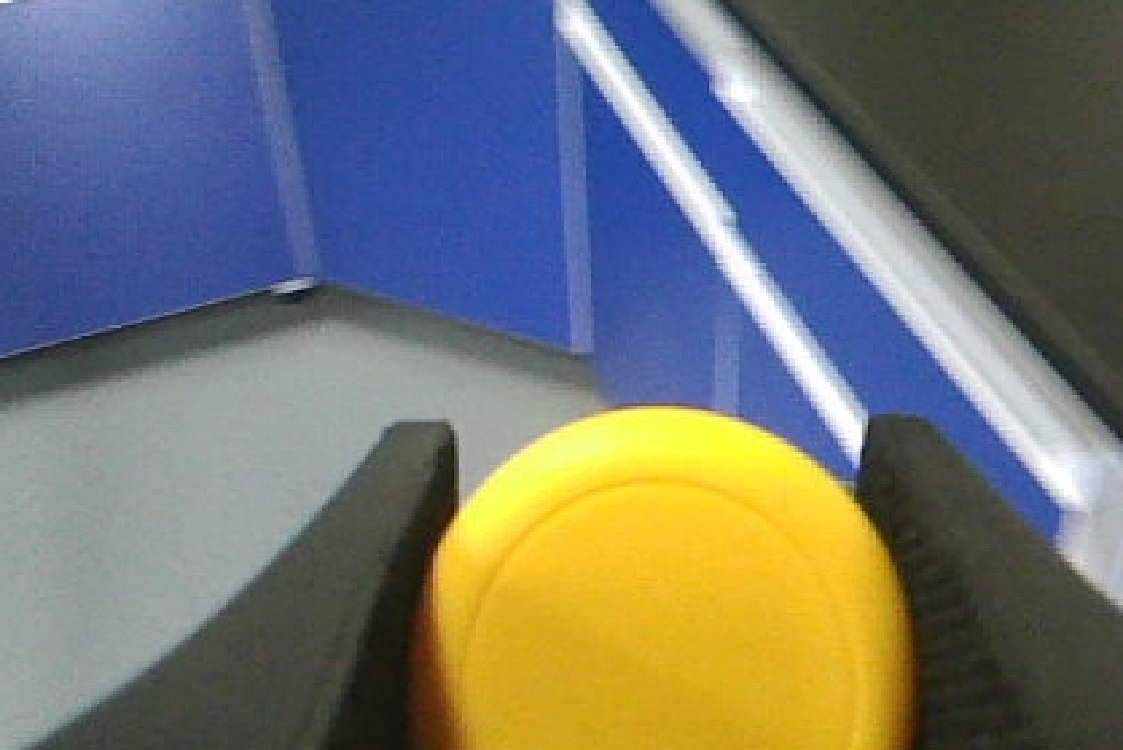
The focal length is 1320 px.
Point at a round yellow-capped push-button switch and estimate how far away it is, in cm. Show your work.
Location: (667, 654)
Edges: (417, 641), (909, 641)
Apparent size = 909 - 417 = 492 px
True size: about 3.6 cm
Depth = focal length * true size / apparent size = 1320 * 3.6 / 492 = 9.7 cm
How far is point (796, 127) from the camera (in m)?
0.760
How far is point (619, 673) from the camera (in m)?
0.096
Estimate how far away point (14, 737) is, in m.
1.239
